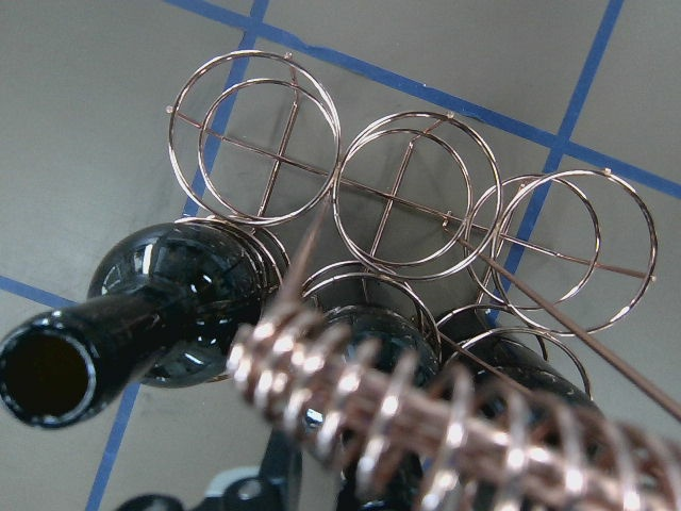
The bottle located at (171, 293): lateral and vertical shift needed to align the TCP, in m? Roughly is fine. 0.08 to the left / 0.04 up
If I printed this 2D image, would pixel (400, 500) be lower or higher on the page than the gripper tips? lower
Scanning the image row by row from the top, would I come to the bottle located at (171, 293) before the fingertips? yes
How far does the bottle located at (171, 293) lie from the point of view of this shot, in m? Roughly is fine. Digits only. 0.18
